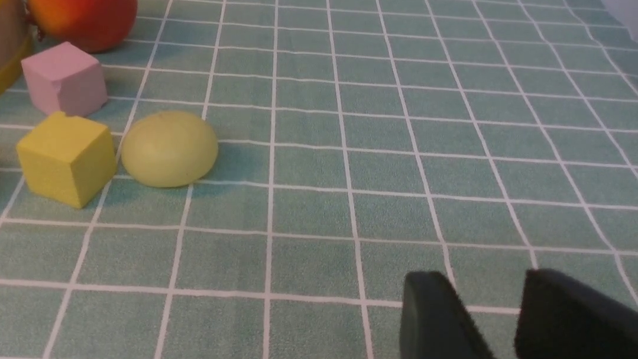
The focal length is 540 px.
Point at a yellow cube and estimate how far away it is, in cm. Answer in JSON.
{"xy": [66, 150], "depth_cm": 28.6}
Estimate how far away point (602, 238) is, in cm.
31.3
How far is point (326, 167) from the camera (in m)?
0.345
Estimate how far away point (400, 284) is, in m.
0.279
